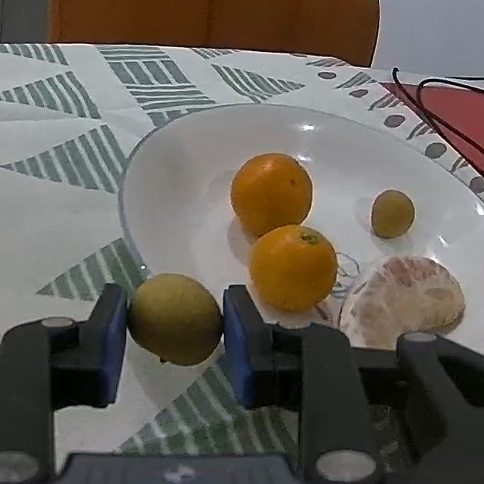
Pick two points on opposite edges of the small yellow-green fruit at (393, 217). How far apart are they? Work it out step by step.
Real size ≈ 2.7 cm
Opposite edges: (393, 189), (393, 238)
Apparent size = 238 - 189 = 49 px
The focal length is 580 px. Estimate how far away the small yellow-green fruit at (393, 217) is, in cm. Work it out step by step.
Depth = focal length · real size / apparent size = 580 · 2.7 / 49 = 32.0 cm
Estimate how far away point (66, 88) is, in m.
0.39
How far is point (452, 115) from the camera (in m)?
0.50
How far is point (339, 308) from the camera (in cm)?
25.2
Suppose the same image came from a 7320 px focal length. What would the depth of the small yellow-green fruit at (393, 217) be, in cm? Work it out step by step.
Depth = focal length · real size / apparent size = 7320 · 2.7 / 49 = 403.3 cm
